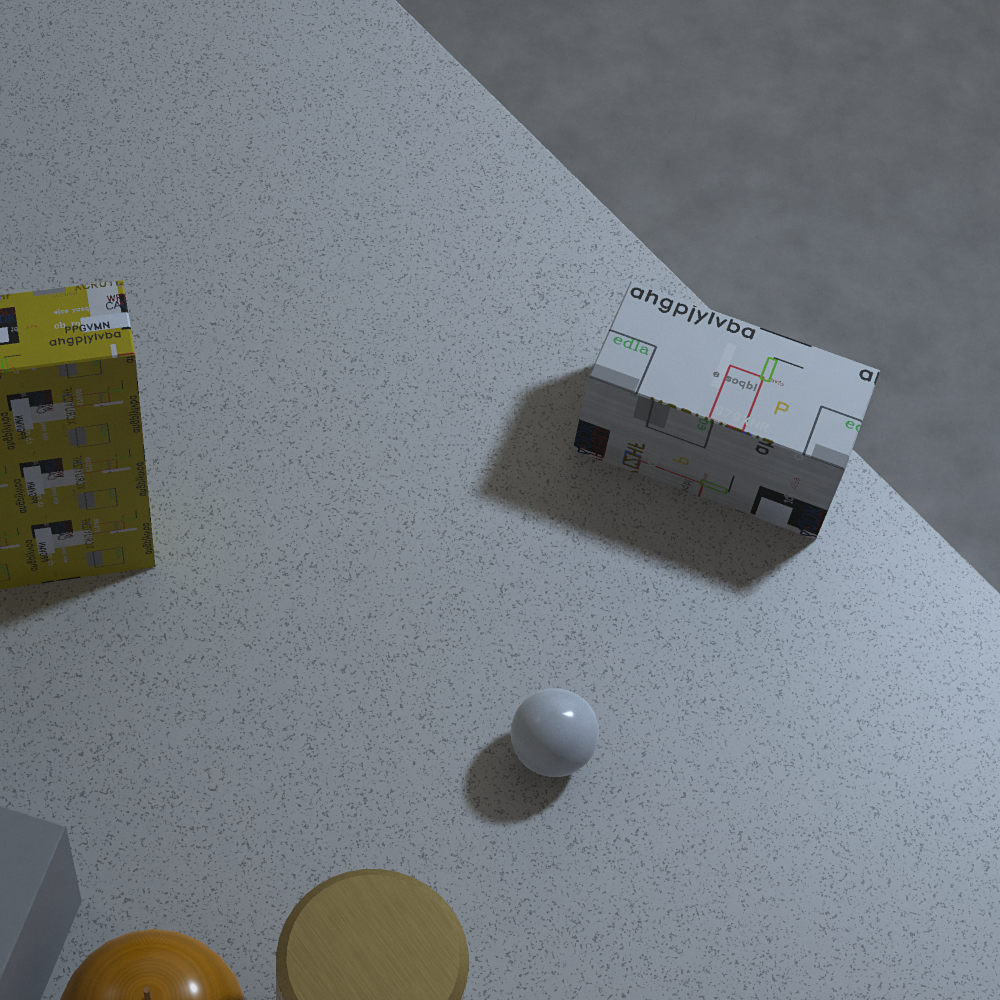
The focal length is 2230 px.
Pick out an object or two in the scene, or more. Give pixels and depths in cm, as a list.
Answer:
- box [723, 409]: 104.6 cm

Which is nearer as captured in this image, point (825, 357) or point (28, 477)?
point (28, 477)

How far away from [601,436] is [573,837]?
0.202 m

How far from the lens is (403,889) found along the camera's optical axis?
0.866 meters

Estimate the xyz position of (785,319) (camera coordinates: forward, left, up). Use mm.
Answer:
(2304, -295, 186)

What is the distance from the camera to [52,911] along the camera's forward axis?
91.5 cm

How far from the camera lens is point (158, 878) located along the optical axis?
0.975 meters

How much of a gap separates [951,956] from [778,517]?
227mm

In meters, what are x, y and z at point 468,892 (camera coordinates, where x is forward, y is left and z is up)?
(0.984, 0.014, -0.173)

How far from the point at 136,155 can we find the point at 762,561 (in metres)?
0.395

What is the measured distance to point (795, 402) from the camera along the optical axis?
1.052m

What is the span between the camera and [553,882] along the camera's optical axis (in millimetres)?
989

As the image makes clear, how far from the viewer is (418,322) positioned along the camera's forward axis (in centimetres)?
113.8

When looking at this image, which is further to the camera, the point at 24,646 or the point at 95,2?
the point at 95,2

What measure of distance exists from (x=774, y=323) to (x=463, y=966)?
4.986 ft

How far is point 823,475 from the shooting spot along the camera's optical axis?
1.045 m

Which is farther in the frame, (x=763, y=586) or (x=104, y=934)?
(x=763, y=586)

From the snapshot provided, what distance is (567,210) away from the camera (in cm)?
118.4
